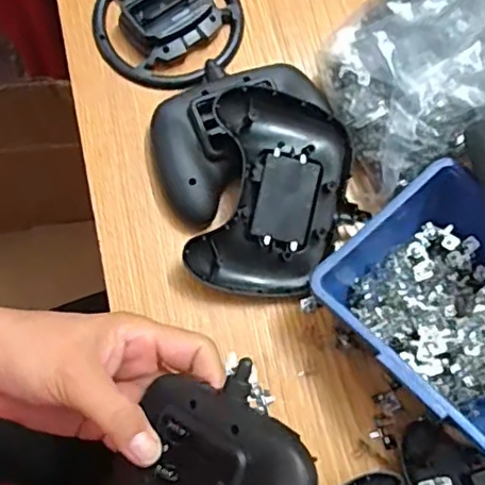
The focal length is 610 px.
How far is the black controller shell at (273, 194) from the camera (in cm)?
38.3
